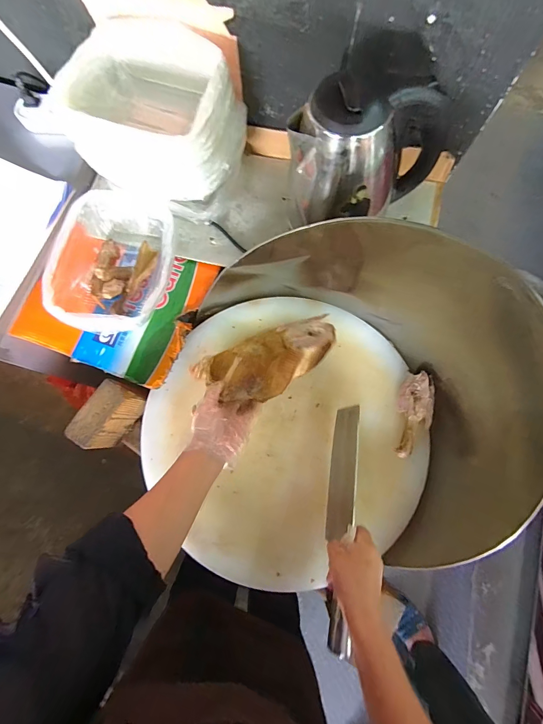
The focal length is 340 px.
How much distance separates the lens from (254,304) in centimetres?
63.6

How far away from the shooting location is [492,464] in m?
0.540

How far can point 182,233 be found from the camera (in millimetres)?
619

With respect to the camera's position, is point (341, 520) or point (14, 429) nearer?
point (341, 520)

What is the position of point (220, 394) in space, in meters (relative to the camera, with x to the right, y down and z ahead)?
(-0.079, 0.050, 0.529)

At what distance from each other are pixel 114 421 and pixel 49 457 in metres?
1.004

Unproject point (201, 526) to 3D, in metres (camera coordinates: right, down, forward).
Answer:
(-0.110, 0.260, 0.542)

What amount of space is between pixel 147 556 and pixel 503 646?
1.535m

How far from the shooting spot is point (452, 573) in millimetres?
1247

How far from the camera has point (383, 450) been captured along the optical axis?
570mm

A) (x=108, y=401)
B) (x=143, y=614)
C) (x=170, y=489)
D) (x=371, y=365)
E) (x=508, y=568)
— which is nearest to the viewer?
(x=143, y=614)

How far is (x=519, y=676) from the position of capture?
1168 mm

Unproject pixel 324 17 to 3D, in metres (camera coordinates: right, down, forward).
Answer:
(0.067, -0.437, 0.436)

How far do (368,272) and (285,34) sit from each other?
0.349m

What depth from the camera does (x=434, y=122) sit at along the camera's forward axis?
0.419 meters

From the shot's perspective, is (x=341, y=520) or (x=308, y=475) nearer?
(x=341, y=520)

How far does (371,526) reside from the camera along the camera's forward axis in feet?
1.780

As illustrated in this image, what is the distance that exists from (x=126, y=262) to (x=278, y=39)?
0.400 m

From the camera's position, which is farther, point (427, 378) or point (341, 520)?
point (427, 378)

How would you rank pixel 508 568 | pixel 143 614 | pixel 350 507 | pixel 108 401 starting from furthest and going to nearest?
pixel 508 568 → pixel 108 401 → pixel 350 507 → pixel 143 614

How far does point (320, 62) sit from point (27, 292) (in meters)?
0.581

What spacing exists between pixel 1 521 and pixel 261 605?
0.995 m

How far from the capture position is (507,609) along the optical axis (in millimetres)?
1256
